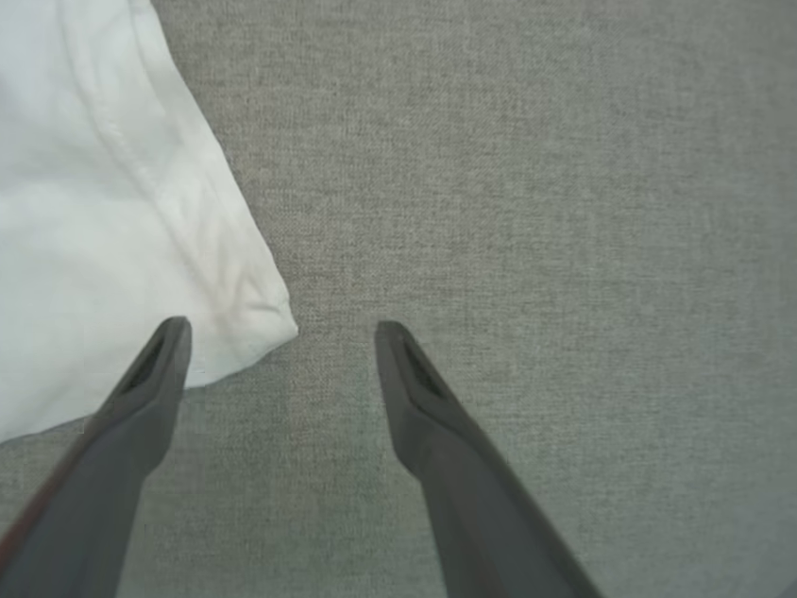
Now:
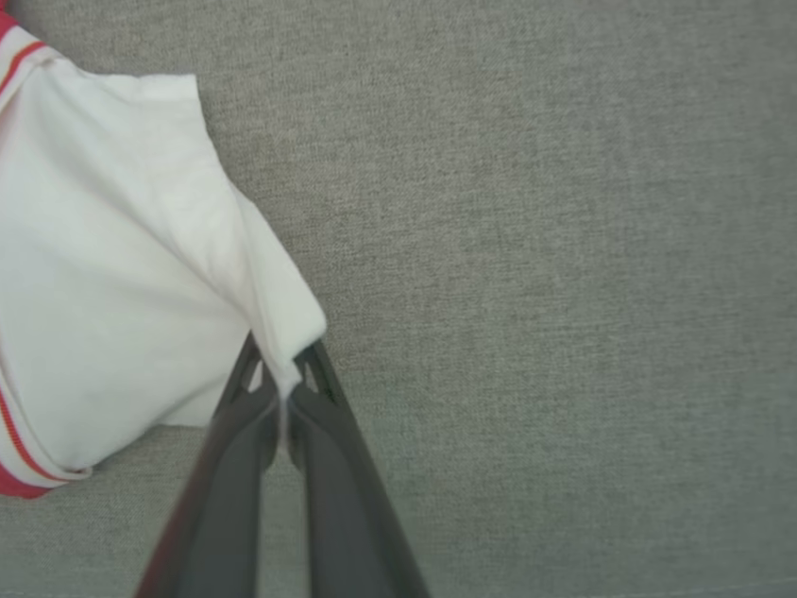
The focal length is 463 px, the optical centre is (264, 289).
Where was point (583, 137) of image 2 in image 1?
[555, 229]
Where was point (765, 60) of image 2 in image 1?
[714, 178]
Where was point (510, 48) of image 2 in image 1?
[500, 123]
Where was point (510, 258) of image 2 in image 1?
[474, 345]
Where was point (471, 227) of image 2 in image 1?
[441, 308]
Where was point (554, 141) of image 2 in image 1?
[529, 228]
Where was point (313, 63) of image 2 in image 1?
[297, 97]
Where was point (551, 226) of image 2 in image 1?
[516, 316]
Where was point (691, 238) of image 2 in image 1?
[635, 343]
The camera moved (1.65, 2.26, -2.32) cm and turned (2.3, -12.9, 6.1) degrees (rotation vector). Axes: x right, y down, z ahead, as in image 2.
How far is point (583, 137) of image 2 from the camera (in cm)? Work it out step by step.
Match in image 1: (555, 229)
Lens distortion: small
Corrected for the turn = (555, 229) rotated by (-2.3, 12.9, -6.1) degrees = (715, 196)
Shift in x = 715 - 583 = 132 px
Pixels from centre = 715 - 264 = 451 px
Depth = (focal length · move right - pixels from centre · move ahead) / shift = (463 · 1.65 - 451 · (-2.32)) / 132 = (763.95 - (-1046.32)) / 132 = 1810.27 / 132 = 13.7 cm
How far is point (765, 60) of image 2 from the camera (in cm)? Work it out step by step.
Match in image 1: (714, 178)
Lens distortion: too large to triangulate
Depth ≈ 13.5 cm
